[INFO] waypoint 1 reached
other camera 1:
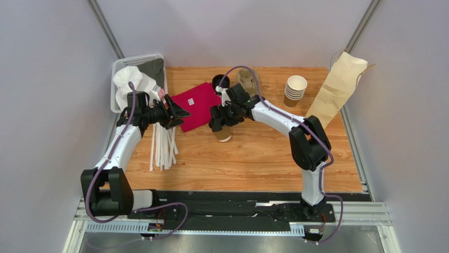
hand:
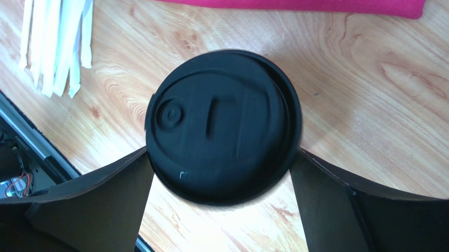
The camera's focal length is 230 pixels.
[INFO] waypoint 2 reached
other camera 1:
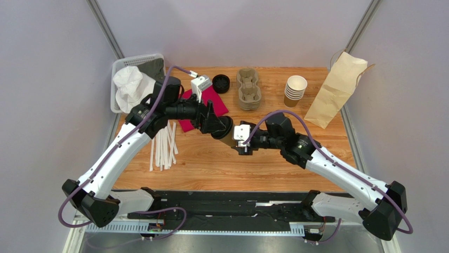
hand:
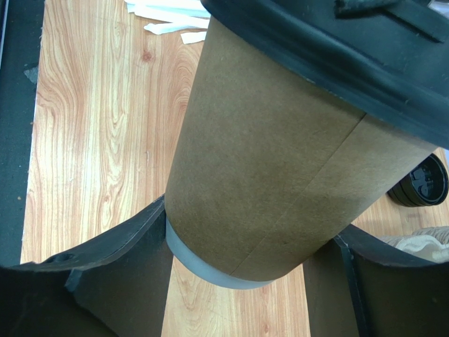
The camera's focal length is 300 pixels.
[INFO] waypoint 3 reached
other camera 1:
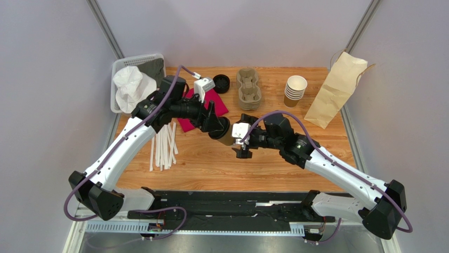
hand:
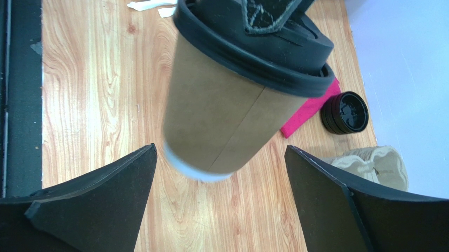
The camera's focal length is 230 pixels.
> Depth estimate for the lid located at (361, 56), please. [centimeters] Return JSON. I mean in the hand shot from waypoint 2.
{"value_cm": 5.5}
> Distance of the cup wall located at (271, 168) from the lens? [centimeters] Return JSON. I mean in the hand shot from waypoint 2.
{"value_cm": 7.6}
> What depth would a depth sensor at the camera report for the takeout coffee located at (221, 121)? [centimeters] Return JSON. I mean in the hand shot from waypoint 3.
{"value_cm": 11.3}
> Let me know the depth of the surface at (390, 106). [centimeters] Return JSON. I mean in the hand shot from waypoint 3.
{"value_cm": 55.8}
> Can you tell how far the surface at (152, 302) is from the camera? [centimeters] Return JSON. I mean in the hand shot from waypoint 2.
{"value_cm": 10.8}
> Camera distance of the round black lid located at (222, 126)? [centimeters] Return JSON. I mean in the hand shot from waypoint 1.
{"value_cm": 11.2}
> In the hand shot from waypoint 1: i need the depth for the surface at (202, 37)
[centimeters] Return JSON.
{"value_cm": 21.3}
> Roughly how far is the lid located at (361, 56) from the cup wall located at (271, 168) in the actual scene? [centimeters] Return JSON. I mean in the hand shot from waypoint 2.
{"value_cm": 3.3}
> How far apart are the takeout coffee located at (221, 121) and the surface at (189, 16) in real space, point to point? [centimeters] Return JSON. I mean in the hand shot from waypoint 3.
{"value_cm": 4.9}
